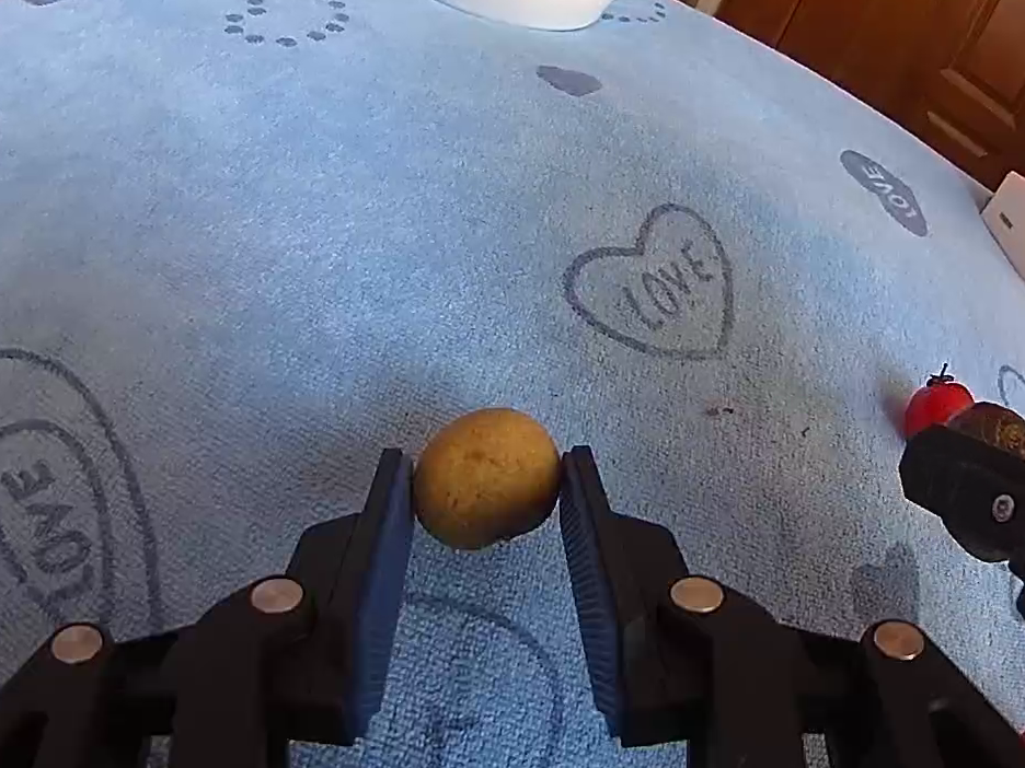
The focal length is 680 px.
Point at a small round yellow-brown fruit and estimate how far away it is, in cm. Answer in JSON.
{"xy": [490, 469], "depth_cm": 11.4}
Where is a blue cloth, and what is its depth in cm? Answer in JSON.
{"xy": [204, 218], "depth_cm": 17.4}
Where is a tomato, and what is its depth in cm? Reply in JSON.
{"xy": [940, 400], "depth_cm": 19.5}
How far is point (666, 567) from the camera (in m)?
0.085
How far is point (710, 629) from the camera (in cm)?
6.9
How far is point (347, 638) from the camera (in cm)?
7.1
